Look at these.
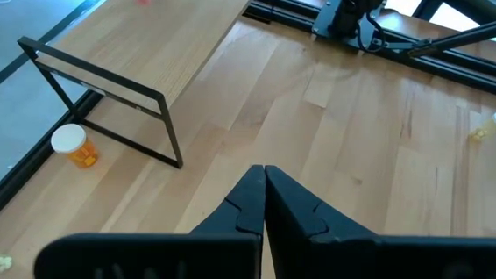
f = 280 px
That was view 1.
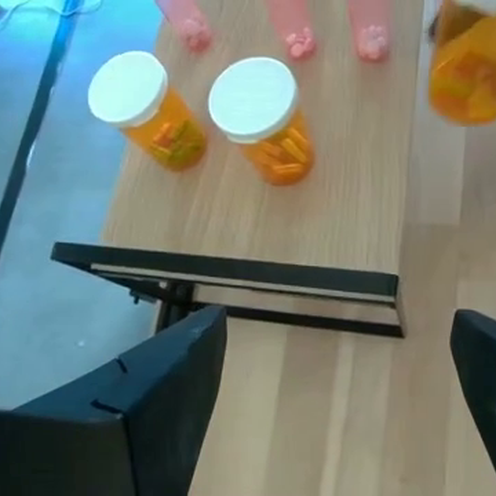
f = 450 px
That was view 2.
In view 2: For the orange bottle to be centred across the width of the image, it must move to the left.
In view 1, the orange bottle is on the left.
